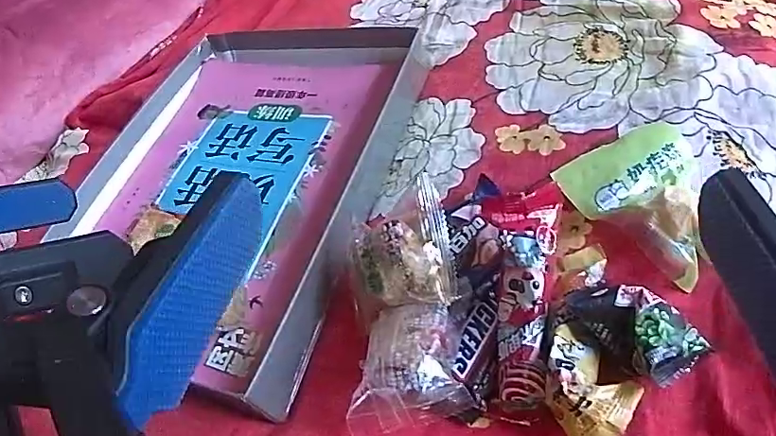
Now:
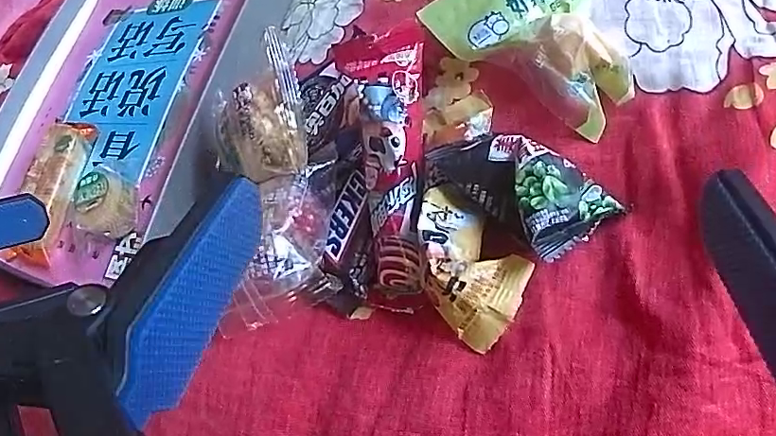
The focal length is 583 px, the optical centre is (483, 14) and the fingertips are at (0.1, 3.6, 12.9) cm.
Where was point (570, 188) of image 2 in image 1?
[677, 330]
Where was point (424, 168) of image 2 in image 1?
[553, 307]
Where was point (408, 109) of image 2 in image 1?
[547, 258]
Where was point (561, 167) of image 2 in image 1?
[670, 314]
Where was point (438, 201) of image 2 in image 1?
[566, 335]
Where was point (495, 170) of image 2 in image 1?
[618, 313]
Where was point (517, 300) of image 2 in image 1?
[629, 416]
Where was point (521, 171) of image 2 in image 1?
[641, 316]
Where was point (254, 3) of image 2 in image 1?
[378, 135]
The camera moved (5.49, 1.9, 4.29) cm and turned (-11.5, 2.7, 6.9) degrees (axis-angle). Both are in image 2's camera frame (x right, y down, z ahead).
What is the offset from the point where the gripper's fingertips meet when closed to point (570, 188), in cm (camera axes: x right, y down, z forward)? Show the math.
In image 1: (677, 330)
Lens distortion: too large to triangulate
Depth by eye ≈ 19.7 cm
Right of the camera ≈ 3.1 cm
Down from the camera ≈ 6.1 cm
From the fingertips = (right, down, depth) - fingertips = (3.1, 6.1, 19.7) - (0.1, 3.6, 12.9) = (3.0, 2.5, 6.8) cm
If I closed now, would that point be between the fingertips? no
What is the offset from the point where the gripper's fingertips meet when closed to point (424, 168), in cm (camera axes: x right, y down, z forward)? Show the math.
In image 1: (553, 307)
Lens distortion: too large to triangulate
Depth by eye ≈ 21.4 cm
Right of the camera ≈ -2.2 cm
Down from the camera ≈ 5.8 cm
From the fingertips = (right, down, depth) - fingertips = (-2.2, 5.8, 21.4) - (0.1, 3.6, 12.9) = (-2.3, 2.2, 8.5) cm
If I closed now, would that point be between the fingertips? no
